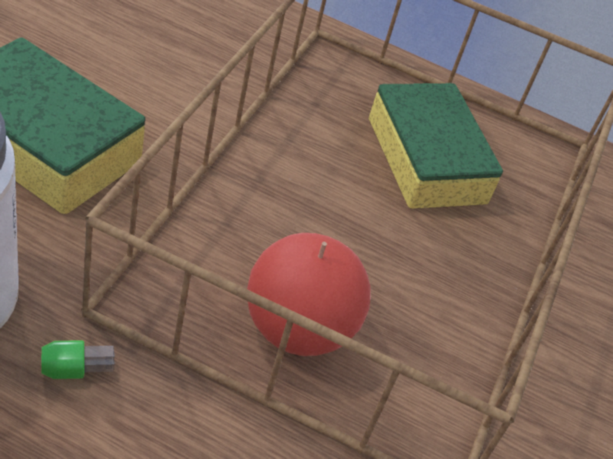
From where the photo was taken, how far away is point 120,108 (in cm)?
58.3

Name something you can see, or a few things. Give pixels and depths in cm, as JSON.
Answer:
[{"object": "plug", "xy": [75, 359], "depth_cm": 48.3}]

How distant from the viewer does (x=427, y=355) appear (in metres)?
0.55

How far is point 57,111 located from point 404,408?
0.27 m

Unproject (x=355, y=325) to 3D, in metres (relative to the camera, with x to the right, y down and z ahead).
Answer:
(0.025, 0.050, 0.504)

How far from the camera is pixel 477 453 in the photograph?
50.2 centimetres

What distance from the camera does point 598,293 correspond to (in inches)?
23.96

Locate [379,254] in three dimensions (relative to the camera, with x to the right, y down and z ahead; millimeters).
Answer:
(45, 15, 595)

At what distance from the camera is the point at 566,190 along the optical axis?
0.66 m

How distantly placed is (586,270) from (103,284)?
0.31 metres

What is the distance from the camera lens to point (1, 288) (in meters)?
0.48

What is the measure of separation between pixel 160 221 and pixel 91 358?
11.0cm

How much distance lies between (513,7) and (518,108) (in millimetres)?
1747

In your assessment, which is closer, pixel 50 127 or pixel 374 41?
pixel 50 127

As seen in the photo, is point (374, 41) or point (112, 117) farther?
point (374, 41)

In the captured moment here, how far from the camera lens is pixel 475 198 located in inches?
25.01

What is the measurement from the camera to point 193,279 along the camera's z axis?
0.55 m

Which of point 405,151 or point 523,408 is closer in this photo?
point 523,408
